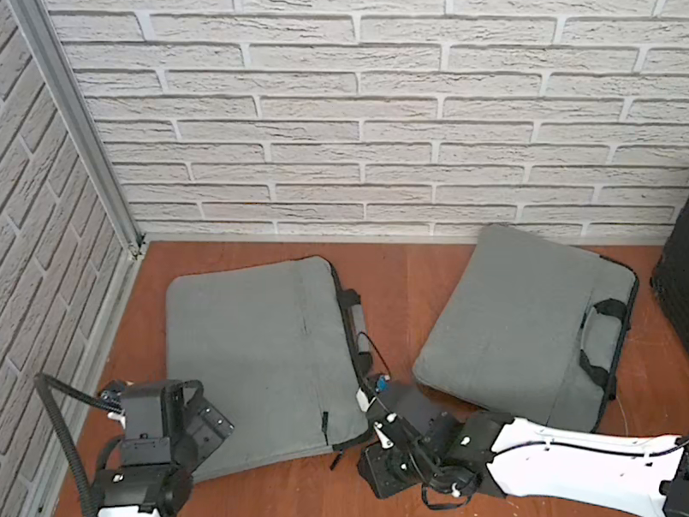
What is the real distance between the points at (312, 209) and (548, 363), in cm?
54.3
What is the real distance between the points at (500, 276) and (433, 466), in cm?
54.8
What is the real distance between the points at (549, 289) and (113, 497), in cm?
78.1
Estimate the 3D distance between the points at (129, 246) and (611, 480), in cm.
105.8
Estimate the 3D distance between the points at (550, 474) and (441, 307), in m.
0.559
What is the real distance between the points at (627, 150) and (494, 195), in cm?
25.1
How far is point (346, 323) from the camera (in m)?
1.070
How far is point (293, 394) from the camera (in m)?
0.972
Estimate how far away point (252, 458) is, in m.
0.910
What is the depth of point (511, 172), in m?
1.157
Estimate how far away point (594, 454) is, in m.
0.541
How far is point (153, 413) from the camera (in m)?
0.630
